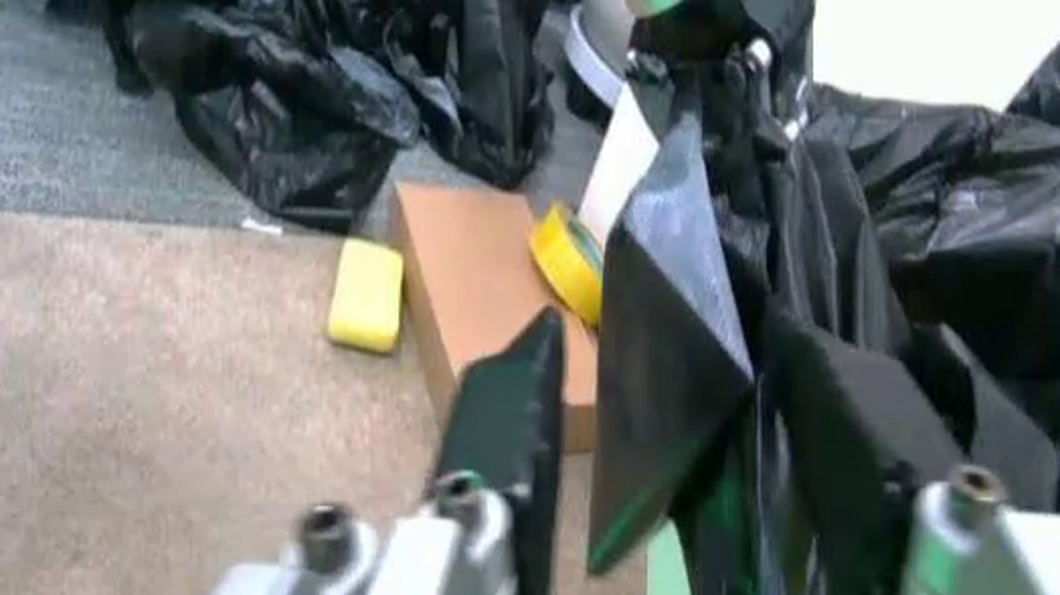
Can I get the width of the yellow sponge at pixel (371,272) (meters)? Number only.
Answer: 0.065
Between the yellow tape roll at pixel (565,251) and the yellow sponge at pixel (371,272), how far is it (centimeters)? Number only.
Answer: 21.5
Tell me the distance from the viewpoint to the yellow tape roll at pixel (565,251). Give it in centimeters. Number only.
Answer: 76.0
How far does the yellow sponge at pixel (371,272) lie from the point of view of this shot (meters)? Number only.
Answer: 0.700
